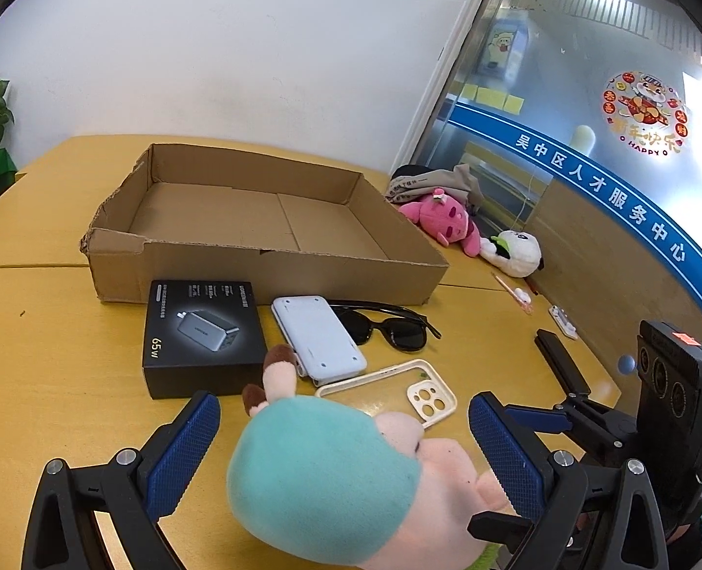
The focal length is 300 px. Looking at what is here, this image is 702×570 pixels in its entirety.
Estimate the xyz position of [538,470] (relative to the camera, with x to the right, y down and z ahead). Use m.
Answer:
(0.051, 0.048, 0.057)

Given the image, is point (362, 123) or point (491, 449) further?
point (362, 123)

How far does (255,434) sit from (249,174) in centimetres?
52.6

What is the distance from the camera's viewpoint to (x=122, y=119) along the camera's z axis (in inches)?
26.71

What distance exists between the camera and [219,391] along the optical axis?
0.217 metres

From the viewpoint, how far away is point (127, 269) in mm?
218

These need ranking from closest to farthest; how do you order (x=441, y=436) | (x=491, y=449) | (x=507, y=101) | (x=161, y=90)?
1. (x=491, y=449)
2. (x=441, y=436)
3. (x=161, y=90)
4. (x=507, y=101)

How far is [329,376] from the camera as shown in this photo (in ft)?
0.839

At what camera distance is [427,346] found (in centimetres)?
37.9

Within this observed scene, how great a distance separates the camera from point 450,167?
1164 mm

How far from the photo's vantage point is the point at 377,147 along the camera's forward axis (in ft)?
3.846

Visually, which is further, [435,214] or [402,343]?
[435,214]

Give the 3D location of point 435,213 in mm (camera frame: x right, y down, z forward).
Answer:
(207, -178, 708)

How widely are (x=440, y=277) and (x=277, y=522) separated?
1.223 feet

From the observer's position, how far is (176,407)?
196mm

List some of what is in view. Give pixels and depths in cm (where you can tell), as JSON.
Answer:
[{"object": "pink plush toy", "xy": [447, 217], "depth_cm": 69.3}, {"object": "yellow wooden table", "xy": [31, 359]}, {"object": "shallow open cardboard box", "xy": [261, 271], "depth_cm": 28.4}]

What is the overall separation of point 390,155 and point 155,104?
3.175 feet

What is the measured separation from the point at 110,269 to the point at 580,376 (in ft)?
2.413
